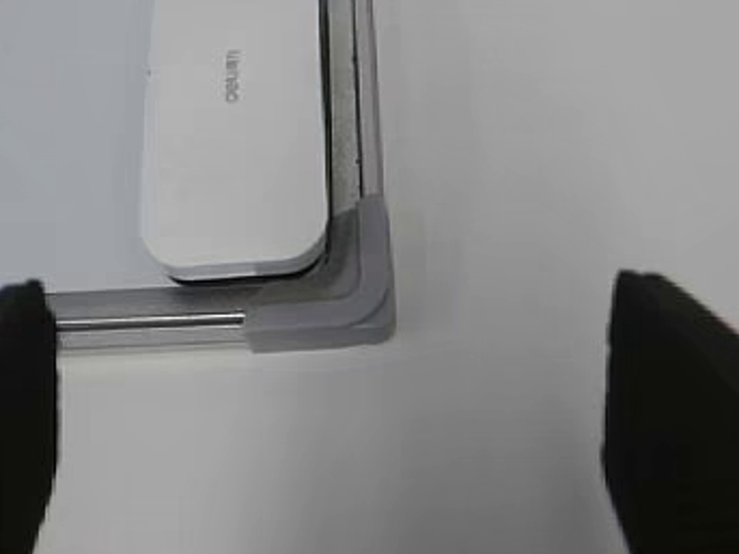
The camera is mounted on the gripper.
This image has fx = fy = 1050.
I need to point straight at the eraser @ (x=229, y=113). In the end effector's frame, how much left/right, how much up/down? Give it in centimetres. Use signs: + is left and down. 2.9, 7.0
